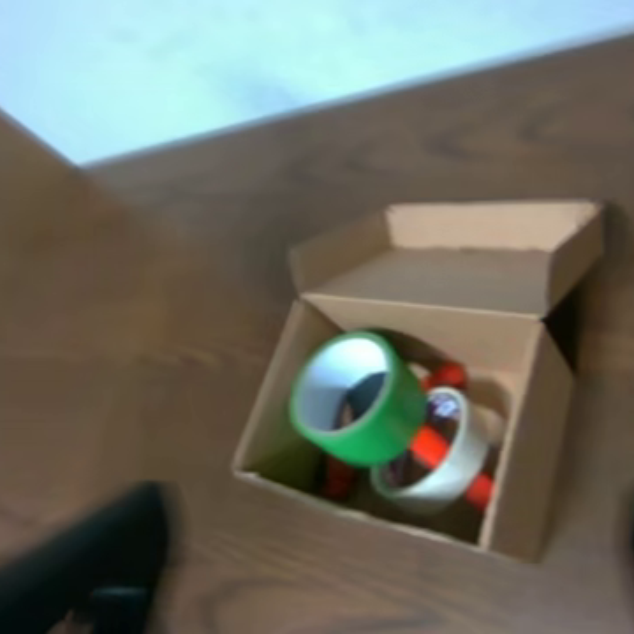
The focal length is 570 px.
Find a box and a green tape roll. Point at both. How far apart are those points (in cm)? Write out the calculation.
Box: at (448, 273), depth ≈ 43.5 cm
Green tape roll: at (358, 354), depth ≈ 41.7 cm
Offset in the image plane ≈ 9.0 cm
Depth offset = 43.5 - 41.7 = 1.8 cm
Total distance = sqrt(offset in the image plane^2 + depth offset^2) = sqrt(9.0^2 + 1.8^2) = 9.2 cm
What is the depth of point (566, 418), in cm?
40.6
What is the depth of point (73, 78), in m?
0.795
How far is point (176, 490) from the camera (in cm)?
54.5
